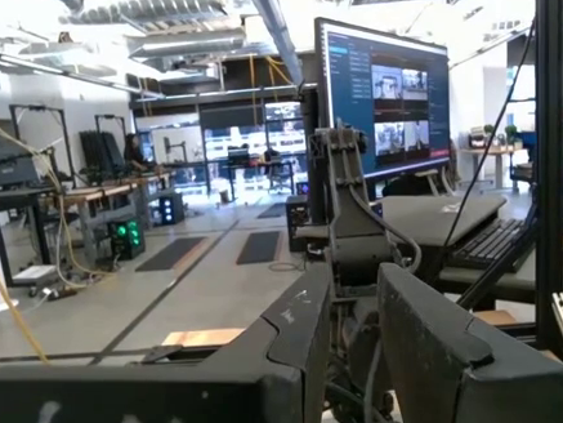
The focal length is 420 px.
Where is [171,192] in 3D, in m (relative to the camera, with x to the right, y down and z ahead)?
(-1.483, -0.254, 5.846)

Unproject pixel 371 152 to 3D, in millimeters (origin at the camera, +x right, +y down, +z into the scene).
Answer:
(257, -166, 1169)

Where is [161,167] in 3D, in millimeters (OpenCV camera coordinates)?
(-1619, -605, 5838)

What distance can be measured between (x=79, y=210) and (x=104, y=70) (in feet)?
7.19

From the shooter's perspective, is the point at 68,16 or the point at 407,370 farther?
the point at 68,16

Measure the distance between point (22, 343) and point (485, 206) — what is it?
118.31 inches

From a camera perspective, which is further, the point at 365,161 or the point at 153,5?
the point at 153,5

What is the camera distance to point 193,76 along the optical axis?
5914mm

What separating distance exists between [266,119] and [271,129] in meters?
0.16

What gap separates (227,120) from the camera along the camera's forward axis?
5.92 meters

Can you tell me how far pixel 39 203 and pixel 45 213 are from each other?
0.21 meters

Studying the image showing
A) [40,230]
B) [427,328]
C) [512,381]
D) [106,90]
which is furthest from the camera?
[106,90]

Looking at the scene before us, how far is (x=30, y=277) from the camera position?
3.74 m

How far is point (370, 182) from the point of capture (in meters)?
1.18

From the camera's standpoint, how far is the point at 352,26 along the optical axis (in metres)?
1.08

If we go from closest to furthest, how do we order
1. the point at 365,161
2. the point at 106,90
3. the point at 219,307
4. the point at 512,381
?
the point at 512,381 < the point at 365,161 < the point at 219,307 < the point at 106,90

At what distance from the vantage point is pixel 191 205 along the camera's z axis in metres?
5.98

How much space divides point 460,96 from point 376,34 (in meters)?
4.55

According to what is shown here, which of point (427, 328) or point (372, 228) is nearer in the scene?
point (427, 328)

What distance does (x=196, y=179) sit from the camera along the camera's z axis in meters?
5.97

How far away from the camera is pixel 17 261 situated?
415.4 centimetres

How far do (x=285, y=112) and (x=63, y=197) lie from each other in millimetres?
3062

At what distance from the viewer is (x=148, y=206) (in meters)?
5.66
